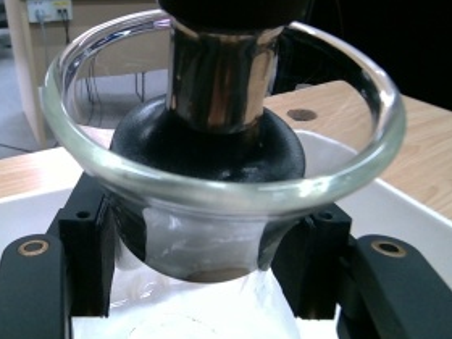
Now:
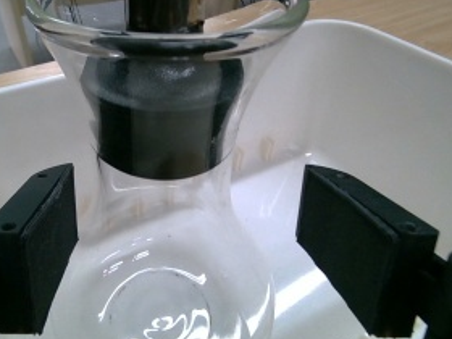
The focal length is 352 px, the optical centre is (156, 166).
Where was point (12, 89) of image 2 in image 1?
[44, 192]
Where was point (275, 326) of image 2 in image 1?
out of view
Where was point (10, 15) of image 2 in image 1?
[28, 85]
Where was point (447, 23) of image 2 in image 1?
[416, 127]
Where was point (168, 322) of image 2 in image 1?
out of view
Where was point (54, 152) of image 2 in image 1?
hidden
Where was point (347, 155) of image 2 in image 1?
hidden
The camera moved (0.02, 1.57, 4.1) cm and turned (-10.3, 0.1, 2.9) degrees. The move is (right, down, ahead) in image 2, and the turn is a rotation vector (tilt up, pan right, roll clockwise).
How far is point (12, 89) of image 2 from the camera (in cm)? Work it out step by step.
Same point in image 1: (44, 192)
Lens distortion: small
With the camera's turn undone = (44, 192) rotated by (10.3, -0.1, -2.9) degrees = (43, 134)
Shift in y = 134 - 89 = 45 px
Pixels from centre = 134 - 166 = -32 px
Depth = (focal length × move down - pixels from centre × move ahead) / shift = (352 × 1.57 - (-32) × 4.1) / 45 = (552.64 - (-131.2)) / 45 = 683.84 / 45 = 15.2 cm
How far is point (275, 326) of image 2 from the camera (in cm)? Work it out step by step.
Same point in image 1: out of view, so can't triangulate
Depth ≈ 16.3 cm
